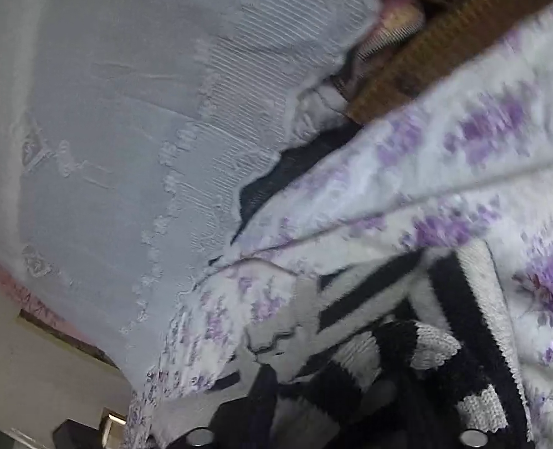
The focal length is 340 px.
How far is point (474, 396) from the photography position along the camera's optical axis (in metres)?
0.08

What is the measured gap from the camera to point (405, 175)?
199 mm

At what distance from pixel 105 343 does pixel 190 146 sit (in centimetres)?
82.7

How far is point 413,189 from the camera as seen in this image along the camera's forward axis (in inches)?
7.47

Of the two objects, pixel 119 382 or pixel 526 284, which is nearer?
pixel 526 284

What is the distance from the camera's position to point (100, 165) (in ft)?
2.12

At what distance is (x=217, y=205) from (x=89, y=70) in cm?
37.7

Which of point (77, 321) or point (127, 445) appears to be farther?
point (77, 321)

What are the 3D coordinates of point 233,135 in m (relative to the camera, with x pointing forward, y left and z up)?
(0.559, 0.075, 0.149)

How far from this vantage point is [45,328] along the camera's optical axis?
5.022 ft

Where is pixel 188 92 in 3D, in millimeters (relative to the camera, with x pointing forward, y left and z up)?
(516, 147, 217)

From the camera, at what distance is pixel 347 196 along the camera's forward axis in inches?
10.00

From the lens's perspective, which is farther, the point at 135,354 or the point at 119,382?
the point at 119,382

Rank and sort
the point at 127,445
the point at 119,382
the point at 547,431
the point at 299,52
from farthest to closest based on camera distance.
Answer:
the point at 119,382 → the point at 127,445 → the point at 299,52 → the point at 547,431

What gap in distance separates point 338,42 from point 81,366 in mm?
1919

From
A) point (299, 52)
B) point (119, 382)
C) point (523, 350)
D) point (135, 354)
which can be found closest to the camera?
point (523, 350)

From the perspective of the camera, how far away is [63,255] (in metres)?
0.85

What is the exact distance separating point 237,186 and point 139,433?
26.08 inches

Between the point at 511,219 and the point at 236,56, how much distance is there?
0.44 metres

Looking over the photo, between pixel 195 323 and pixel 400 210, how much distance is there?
443 millimetres

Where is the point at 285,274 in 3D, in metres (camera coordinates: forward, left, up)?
(0.332, -0.008, -0.049)

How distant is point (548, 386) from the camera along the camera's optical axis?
0.256ft

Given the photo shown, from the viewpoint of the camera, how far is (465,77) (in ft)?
0.58
